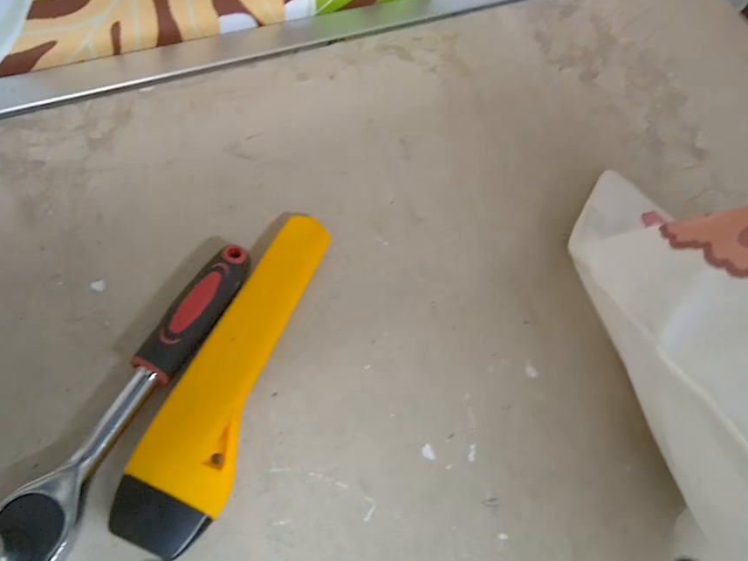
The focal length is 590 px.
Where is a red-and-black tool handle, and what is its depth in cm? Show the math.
Position in the image: (166, 352)
Edges: (151, 372), (243, 248)
Size in the image = √((243 − 151)² + (372 − 248)²) = 154 px
Real size ≈ 6.6 cm
Depth = focal length × real size / size in the image = 590 × 6.6 / 154 = 25.3 cm
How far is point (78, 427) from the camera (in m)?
0.235
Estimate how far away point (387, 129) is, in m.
0.356
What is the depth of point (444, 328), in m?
0.305
